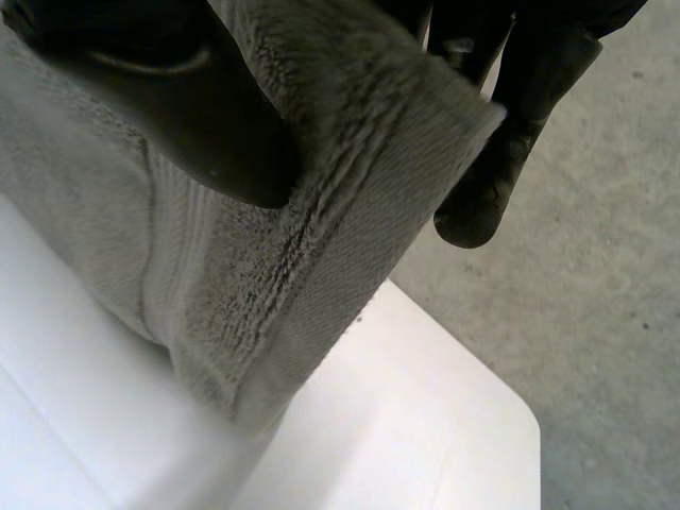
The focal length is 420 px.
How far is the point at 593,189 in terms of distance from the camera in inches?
22.69

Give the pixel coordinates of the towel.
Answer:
(309, 245)

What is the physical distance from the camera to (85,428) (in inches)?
13.97

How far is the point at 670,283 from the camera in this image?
22.03 inches

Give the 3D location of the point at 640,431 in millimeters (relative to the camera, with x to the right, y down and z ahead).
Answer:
(450, 268, 614)

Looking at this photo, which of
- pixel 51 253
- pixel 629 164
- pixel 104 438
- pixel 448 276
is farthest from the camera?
pixel 448 276

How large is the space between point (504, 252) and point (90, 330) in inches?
22.00

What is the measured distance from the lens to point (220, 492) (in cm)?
37.3

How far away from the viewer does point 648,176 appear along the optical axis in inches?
21.53

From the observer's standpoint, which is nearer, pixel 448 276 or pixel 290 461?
pixel 290 461

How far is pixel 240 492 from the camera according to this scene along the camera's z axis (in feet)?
1.24

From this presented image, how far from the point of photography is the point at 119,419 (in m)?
0.37

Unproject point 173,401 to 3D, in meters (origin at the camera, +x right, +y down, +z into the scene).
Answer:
(-0.158, 0.145, 0.404)

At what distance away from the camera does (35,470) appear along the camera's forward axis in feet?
1.06

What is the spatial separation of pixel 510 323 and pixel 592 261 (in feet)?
0.49

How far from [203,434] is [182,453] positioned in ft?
0.08

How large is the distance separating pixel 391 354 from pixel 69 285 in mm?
386

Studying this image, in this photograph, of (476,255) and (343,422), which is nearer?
(343,422)
